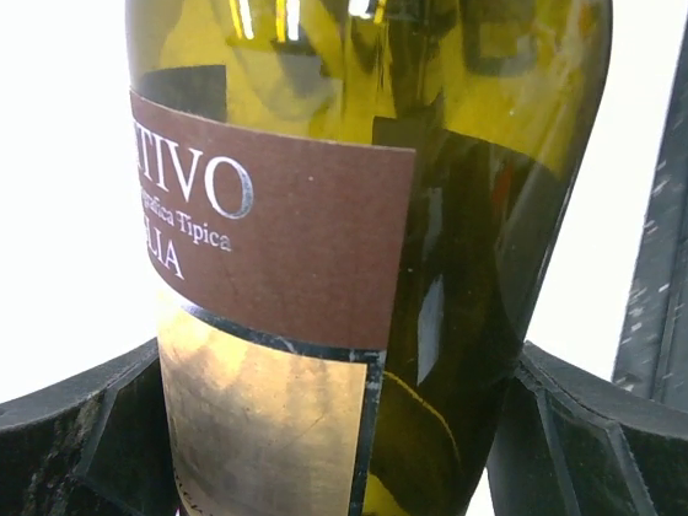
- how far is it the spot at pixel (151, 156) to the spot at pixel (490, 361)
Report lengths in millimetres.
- 61 mm.
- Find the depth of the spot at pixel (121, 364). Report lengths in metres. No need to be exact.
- 0.10 m.
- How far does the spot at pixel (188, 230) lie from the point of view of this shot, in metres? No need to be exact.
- 0.07 m.
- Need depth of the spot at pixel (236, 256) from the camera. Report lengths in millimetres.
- 65 mm.
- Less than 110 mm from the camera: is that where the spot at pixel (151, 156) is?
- Yes.
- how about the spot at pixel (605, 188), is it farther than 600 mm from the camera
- No.
